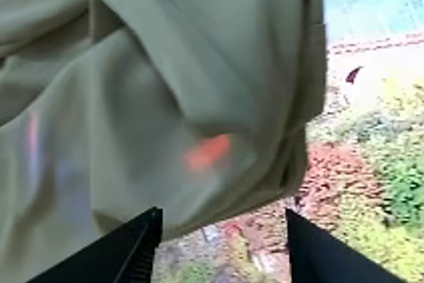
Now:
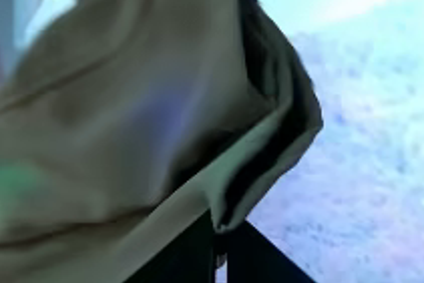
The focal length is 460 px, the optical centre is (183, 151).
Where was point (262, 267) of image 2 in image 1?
on the gripper
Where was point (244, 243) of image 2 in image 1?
on the gripper
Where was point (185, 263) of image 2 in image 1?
on the gripper
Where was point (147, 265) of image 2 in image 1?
on the gripper
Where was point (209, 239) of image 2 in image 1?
on the gripper
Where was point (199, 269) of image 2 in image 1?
on the gripper
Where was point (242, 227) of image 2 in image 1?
on the gripper
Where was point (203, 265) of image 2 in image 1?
on the gripper
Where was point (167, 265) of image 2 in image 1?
on the gripper
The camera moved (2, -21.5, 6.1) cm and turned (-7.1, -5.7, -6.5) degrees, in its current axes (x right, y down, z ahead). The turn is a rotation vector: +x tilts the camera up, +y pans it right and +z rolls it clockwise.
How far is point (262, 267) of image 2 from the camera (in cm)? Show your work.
In image 1: it moves with the camera, so can't triangulate
Estimated depth: about 11.6 cm
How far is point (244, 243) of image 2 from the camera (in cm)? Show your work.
In image 1: it moves with the camera, so can't triangulate
Estimated depth: about 13.2 cm
